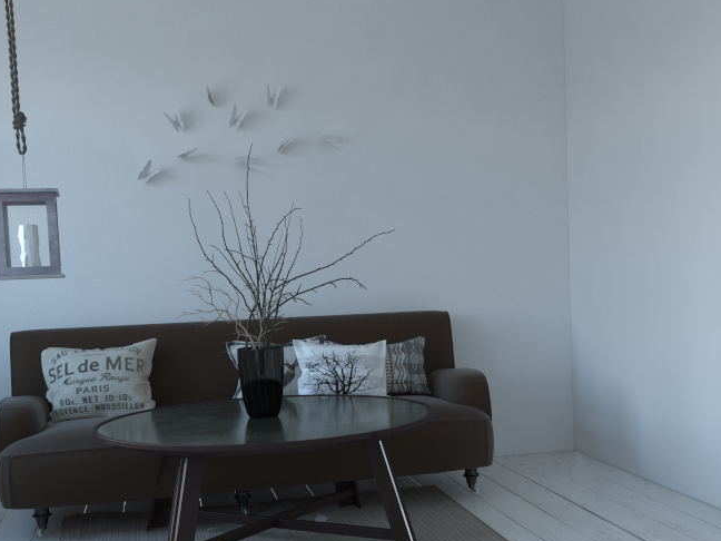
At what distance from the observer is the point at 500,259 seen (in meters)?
5.39

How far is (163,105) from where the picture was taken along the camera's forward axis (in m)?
5.04

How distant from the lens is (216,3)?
16.7ft

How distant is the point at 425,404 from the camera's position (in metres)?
3.95

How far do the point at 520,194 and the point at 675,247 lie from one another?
4.09 ft

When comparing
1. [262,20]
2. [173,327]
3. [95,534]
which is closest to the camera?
[95,534]

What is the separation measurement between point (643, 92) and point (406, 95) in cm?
128

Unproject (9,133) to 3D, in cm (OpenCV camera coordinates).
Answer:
(-168, -65, 489)

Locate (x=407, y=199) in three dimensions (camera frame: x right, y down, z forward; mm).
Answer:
(254, -373, 5290)

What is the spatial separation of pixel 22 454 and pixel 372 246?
208cm

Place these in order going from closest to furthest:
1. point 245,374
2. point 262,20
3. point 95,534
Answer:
point 245,374
point 95,534
point 262,20

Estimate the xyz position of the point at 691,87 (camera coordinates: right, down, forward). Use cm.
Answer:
(140, -77, 418)

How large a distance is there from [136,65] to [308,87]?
2.81 feet

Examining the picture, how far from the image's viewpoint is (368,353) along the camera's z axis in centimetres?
469

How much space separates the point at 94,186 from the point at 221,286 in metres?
0.78

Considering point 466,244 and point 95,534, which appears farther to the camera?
point 466,244

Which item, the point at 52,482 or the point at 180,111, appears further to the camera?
the point at 180,111

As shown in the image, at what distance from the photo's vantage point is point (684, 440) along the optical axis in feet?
14.0

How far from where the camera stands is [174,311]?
504cm

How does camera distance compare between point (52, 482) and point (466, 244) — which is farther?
point (466, 244)

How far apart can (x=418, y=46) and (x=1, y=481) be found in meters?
2.99

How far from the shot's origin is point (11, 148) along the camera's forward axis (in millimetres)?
4898

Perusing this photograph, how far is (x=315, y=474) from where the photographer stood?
4176 millimetres
